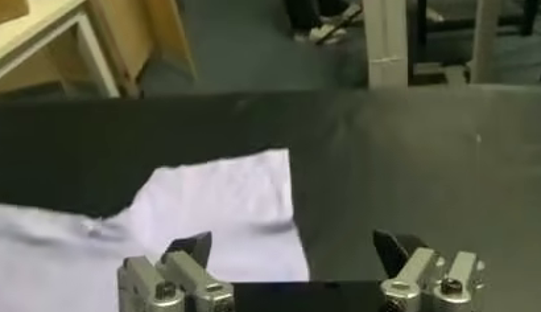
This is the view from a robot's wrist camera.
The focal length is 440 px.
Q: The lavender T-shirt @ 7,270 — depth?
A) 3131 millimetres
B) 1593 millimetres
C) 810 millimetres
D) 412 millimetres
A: D
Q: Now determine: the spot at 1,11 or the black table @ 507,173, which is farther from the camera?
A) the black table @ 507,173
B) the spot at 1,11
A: B
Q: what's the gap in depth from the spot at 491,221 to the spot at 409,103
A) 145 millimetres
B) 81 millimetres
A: A
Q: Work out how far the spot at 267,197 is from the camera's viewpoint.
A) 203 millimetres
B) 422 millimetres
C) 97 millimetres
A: B
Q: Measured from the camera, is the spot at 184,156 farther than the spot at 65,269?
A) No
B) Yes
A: B
